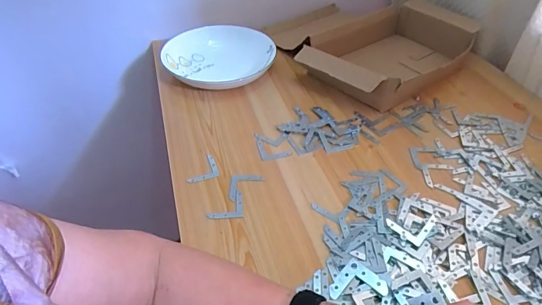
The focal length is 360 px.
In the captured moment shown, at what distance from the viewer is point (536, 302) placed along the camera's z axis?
0.347m

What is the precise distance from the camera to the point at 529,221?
416 millimetres

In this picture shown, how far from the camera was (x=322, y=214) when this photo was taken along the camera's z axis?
42.7 centimetres

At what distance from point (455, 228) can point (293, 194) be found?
185 millimetres

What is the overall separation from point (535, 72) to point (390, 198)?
39.2cm

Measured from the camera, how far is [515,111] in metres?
0.589

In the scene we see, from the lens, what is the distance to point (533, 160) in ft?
1.635

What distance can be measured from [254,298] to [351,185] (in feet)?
0.723

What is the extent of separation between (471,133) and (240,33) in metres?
0.441

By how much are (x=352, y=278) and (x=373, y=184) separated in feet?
0.461

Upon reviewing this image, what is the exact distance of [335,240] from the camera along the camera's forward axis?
398mm

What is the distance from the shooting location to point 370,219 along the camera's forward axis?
419 millimetres

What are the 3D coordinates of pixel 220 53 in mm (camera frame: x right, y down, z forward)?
(-97, -192, 706)

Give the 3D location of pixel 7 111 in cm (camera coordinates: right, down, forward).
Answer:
(-61.4, -9.5, 84.9)

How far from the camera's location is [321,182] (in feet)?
1.532

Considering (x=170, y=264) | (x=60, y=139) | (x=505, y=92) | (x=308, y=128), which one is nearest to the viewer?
(x=170, y=264)

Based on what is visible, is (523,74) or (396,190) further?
(523,74)

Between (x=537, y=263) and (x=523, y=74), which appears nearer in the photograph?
(x=537, y=263)

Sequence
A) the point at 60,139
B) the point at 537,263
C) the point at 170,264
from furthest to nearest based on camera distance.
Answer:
the point at 60,139 → the point at 537,263 → the point at 170,264

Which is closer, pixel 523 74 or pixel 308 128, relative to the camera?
pixel 308 128

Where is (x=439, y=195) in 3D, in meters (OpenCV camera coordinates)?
(0.207, 0.053, 0.449)

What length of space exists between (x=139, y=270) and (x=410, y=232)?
10.98 inches

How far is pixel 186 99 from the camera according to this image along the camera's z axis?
0.580 m
